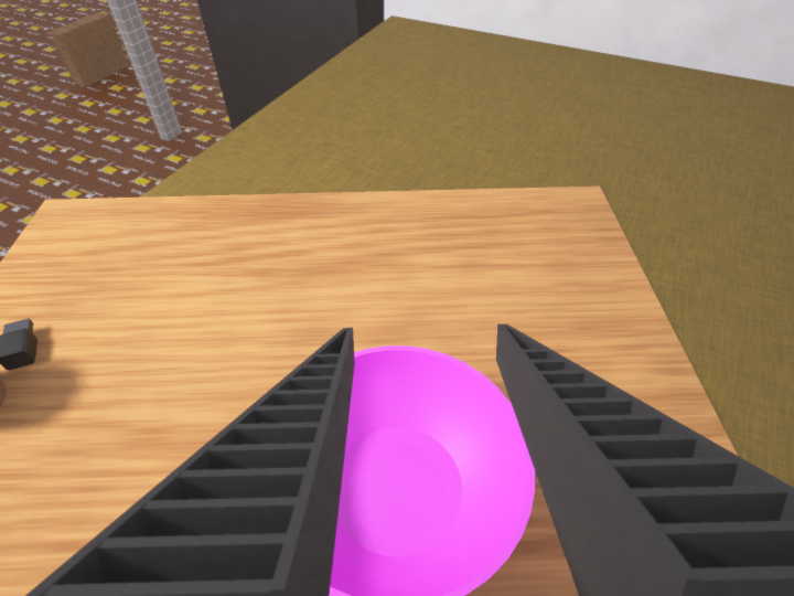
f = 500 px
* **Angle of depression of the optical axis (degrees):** 48°
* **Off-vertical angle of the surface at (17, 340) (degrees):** 89°
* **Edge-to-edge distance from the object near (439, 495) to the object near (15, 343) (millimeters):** 184 mm
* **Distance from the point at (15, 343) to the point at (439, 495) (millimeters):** 276 mm
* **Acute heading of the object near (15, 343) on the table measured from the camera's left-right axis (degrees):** 68°
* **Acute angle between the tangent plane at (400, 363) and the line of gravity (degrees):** 21°
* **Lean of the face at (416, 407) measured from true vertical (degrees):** 46°
